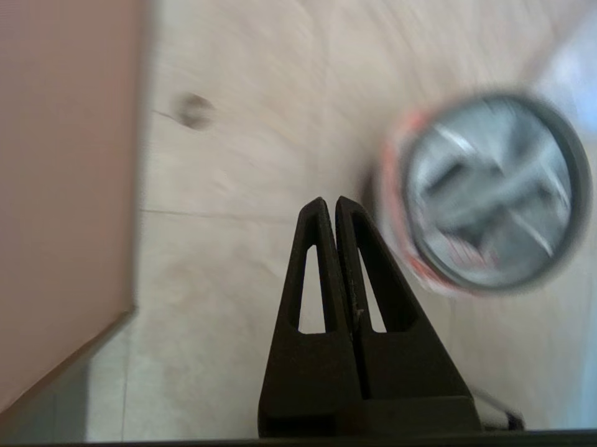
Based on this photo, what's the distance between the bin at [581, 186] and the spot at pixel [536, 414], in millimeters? 535
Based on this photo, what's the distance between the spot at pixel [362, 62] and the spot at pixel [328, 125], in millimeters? 137
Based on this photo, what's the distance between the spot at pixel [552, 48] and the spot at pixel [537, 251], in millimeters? 530
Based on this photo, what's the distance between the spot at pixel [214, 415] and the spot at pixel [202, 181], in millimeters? 426
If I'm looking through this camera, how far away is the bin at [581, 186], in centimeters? 51.8
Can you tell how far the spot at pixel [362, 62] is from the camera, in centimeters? 75.7
